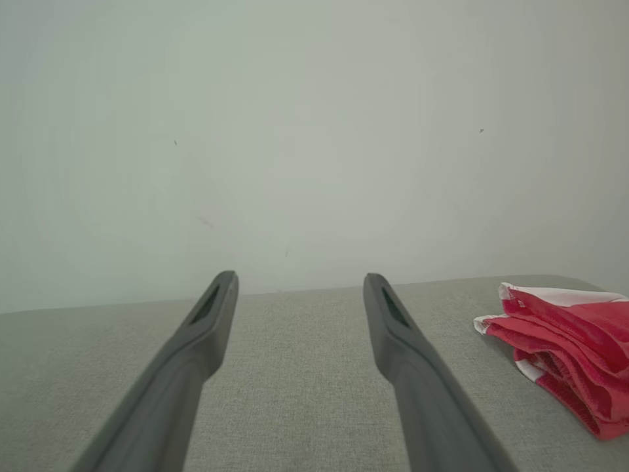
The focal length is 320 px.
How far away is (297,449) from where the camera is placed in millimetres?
229

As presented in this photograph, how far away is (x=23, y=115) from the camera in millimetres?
609

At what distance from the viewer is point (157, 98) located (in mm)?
589

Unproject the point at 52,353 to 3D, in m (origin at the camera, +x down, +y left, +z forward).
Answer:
(0.142, 0.318, 0.371)

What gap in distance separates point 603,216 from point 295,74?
2.103 ft

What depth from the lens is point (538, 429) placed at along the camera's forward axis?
0.230 metres

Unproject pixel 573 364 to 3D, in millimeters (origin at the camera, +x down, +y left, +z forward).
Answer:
(93, -187, 232)

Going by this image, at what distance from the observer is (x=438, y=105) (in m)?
0.570

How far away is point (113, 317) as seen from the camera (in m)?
0.452

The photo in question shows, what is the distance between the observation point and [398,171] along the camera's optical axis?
610mm

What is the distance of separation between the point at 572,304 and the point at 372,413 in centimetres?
22.4

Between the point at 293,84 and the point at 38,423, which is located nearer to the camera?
the point at 38,423

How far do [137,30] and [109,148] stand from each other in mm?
226

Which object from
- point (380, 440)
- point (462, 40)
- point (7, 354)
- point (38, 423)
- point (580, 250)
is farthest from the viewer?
point (580, 250)

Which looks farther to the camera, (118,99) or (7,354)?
(118,99)

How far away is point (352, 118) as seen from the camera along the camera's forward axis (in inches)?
22.99

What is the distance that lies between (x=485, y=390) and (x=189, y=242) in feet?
1.931
